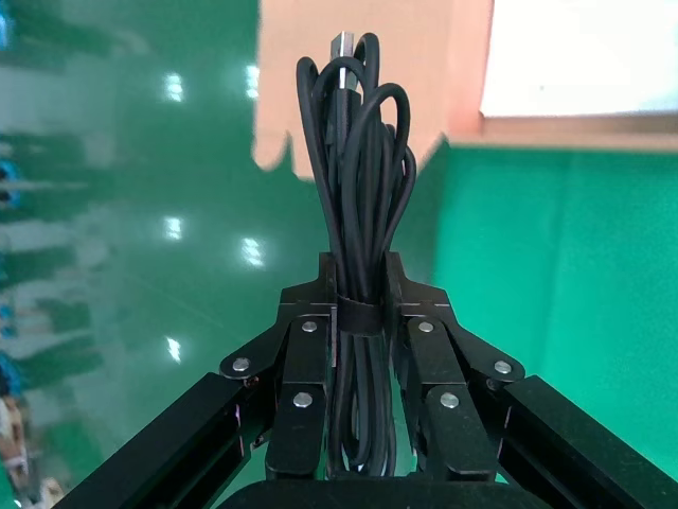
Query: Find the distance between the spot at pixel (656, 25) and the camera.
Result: Approx. 10.8 in.
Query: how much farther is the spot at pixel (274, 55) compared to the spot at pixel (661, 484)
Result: Approx. 15.6 in.
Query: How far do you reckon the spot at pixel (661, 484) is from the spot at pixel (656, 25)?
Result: Approx. 11.6 in.
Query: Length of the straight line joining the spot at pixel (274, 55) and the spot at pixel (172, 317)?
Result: Approx. 16.9 in.
